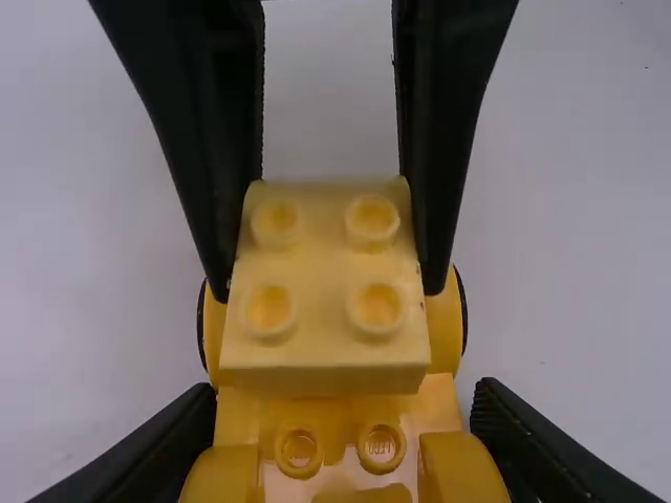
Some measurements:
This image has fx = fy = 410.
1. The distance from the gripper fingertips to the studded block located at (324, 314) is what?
1.4 in away.
